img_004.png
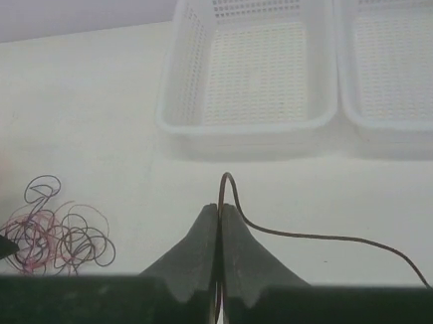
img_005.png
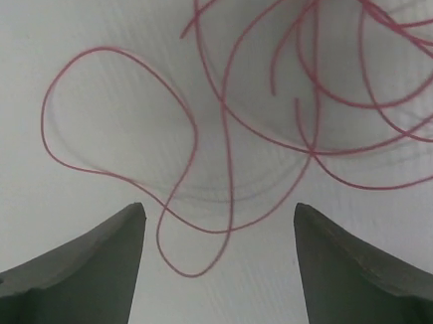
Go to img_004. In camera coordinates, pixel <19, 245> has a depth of 65.5cm.
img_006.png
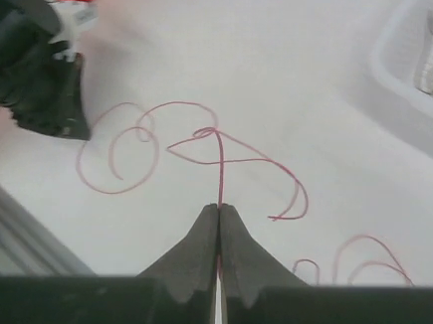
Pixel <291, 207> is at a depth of 45.3cm.
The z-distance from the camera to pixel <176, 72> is 54.4cm.
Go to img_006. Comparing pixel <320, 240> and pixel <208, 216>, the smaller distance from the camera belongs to pixel <208, 216>.
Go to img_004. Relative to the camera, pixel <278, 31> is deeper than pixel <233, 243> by 65.8cm.
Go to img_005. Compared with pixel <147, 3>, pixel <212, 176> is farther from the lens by 2.7cm.
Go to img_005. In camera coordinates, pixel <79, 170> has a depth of 22.4cm.
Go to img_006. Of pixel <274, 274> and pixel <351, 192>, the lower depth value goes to pixel <274, 274>.
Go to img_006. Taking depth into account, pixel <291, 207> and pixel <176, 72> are 24.5cm apart.
